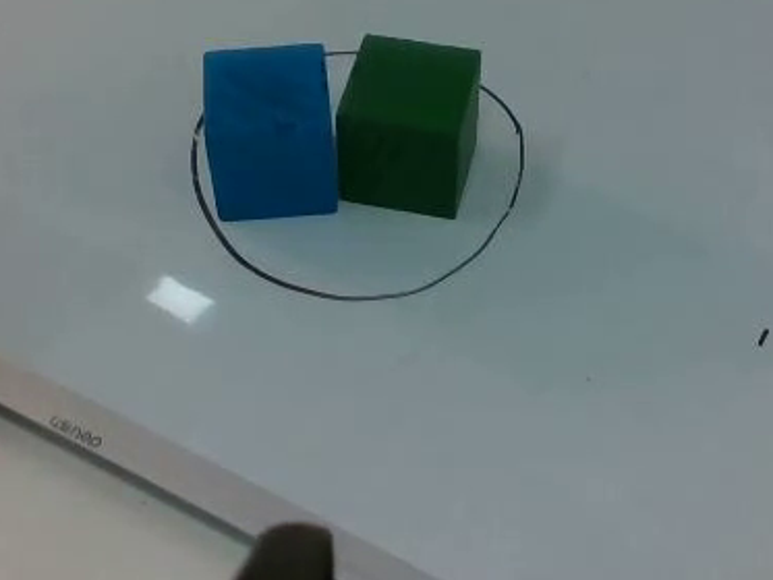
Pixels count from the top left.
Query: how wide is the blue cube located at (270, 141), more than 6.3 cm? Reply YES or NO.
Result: NO
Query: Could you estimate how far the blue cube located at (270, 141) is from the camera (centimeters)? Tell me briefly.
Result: The blue cube located at (270, 141) sits about 47.9 cm away.
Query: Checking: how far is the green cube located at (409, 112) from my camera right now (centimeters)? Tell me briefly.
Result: Its depth is about 48.1 cm.
